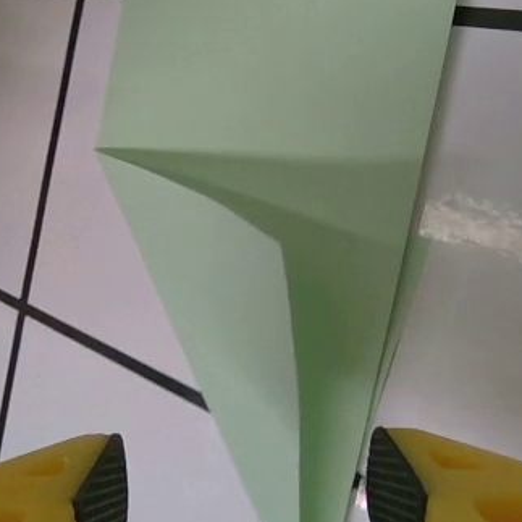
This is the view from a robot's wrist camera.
- Would the paper seen at (x=283, y=46) remain out ahead of the end effector after it moves 1.7 in forward?
(A) No
(B) Yes
- (B) Yes
- The paper seen at (x=283, y=46) sideways from the fingers: how far?
- 0.4 in to the right
- How far do you have to raise or lower the gripper, in its own frame, to point straight at the paper seen at (x=283, y=46)?
(A) 1.7 in up
(B) 1.7 in down
- (A) 1.7 in up
